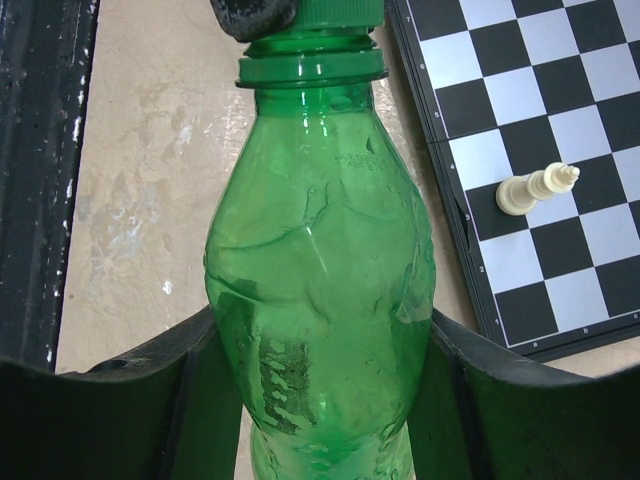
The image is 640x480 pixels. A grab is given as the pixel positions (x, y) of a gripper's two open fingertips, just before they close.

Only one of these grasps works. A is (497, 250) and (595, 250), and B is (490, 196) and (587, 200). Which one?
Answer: B

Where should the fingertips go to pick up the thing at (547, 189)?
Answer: [[487, 194], [589, 187]]

